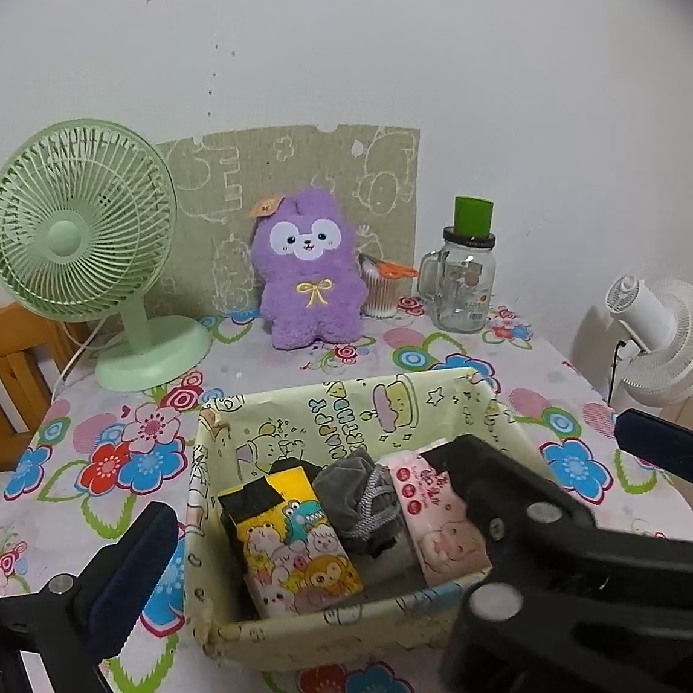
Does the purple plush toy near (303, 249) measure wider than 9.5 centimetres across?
yes
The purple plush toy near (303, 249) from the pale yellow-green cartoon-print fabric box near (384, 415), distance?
27.3 centimetres
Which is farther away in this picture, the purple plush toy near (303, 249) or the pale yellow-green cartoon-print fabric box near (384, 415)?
the purple plush toy
